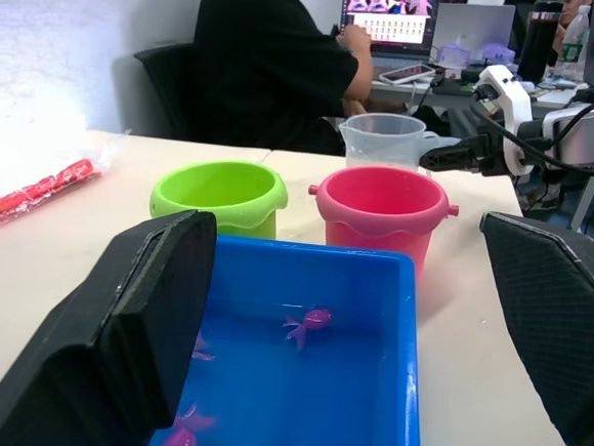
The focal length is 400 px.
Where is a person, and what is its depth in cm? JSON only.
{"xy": [282, 62], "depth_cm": 94.5}
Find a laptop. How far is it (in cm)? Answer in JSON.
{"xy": [394, 24], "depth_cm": 127.5}
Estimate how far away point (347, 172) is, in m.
0.39
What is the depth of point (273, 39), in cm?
91.4
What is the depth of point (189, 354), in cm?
8.0
